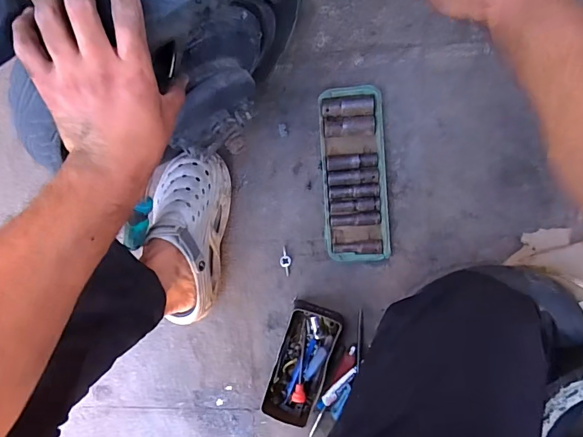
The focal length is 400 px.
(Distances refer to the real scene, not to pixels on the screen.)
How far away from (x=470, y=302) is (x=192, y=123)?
363 millimetres

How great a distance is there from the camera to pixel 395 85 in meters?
0.641

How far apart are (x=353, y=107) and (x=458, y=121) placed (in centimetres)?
16.8

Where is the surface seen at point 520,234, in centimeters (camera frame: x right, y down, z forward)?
(36.3, 2.5, 64.3)

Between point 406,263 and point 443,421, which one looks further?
point 406,263

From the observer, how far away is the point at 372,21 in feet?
2.068

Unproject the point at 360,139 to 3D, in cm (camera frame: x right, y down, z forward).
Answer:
(10.8, -12.5, 63.6)

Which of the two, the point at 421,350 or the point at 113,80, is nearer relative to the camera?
the point at 113,80

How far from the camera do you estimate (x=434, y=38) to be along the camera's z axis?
0.625 meters

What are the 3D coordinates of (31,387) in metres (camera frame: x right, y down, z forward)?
(-0.173, 0.113, 0.267)

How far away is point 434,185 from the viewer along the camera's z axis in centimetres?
64.6

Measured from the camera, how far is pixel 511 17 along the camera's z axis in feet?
1.125

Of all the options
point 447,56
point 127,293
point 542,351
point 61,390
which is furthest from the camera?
point 447,56

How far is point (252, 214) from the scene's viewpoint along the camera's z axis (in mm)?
684

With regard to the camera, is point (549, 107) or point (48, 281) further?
point (549, 107)

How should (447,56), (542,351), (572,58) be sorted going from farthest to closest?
(447,56), (542,351), (572,58)

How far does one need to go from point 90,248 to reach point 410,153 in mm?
503

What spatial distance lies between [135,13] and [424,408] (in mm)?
430

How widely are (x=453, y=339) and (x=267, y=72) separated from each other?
1.439 feet

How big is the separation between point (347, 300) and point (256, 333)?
172mm

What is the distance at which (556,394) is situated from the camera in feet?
1.926

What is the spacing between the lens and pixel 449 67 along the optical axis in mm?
626

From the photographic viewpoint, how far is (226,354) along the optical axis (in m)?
0.713
